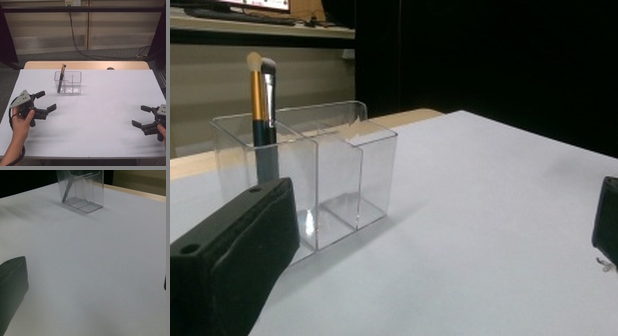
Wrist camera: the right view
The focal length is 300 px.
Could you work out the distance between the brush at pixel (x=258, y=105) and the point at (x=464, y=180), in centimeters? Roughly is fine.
26
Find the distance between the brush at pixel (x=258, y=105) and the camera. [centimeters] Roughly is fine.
22
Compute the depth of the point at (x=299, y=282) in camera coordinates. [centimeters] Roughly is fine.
22
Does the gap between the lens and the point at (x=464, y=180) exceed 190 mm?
Yes
